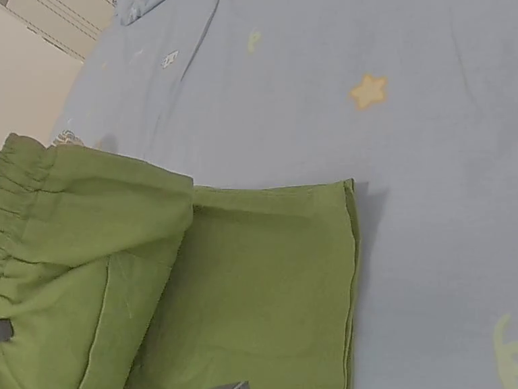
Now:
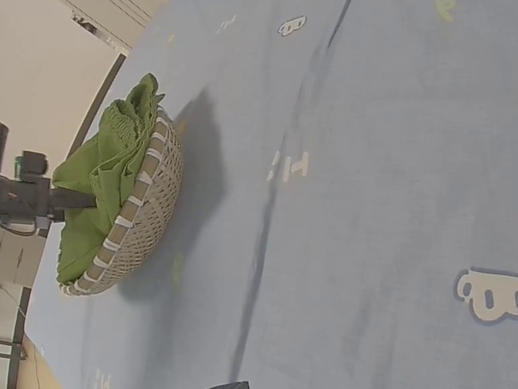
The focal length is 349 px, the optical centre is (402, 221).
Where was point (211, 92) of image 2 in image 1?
[116, 119]
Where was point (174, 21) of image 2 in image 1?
[108, 47]
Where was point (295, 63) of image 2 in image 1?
[162, 95]
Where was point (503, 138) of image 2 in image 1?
[250, 150]
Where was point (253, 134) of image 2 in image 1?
[131, 155]
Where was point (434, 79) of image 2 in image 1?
[227, 105]
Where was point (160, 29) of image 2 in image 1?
[99, 54]
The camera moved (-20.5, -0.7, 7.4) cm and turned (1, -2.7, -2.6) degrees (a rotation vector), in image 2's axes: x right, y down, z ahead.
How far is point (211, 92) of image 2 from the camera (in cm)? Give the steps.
Same point in image 1: (116, 119)
Lens distortion: too large to triangulate
Estimated depth ≈ 47.3 cm
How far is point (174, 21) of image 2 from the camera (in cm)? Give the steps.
Same point in image 1: (108, 47)
Lens distortion: too large to triangulate
Estimated depth ≈ 76.6 cm
